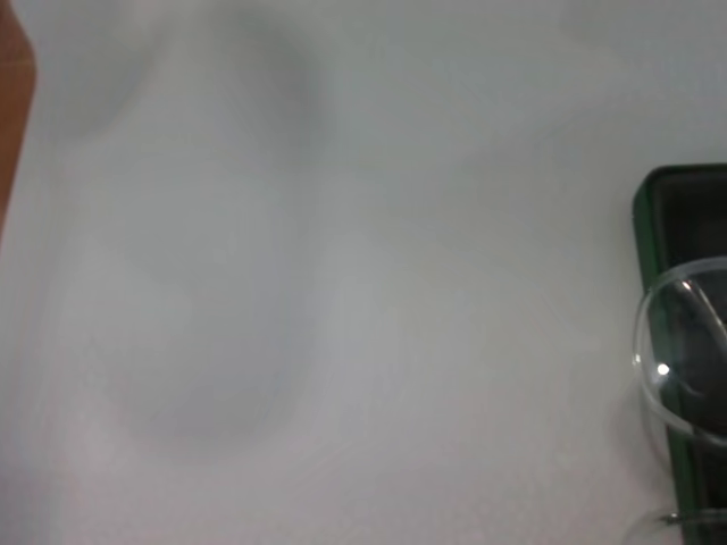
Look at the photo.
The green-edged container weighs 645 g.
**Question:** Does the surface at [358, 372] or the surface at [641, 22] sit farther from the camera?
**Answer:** surface at [641, 22]

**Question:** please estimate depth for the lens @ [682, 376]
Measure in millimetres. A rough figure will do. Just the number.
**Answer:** 210

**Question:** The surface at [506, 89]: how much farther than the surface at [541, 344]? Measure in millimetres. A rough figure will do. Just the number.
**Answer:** 36

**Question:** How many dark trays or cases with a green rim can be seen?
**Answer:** Just one

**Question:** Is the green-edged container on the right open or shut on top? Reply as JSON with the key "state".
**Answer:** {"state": "open"}

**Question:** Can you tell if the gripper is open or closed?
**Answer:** No, it can't be told from this view

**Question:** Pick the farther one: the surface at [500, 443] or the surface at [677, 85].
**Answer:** surface at [677, 85]

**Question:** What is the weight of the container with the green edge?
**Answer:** The green-edged container weighs 645 g.

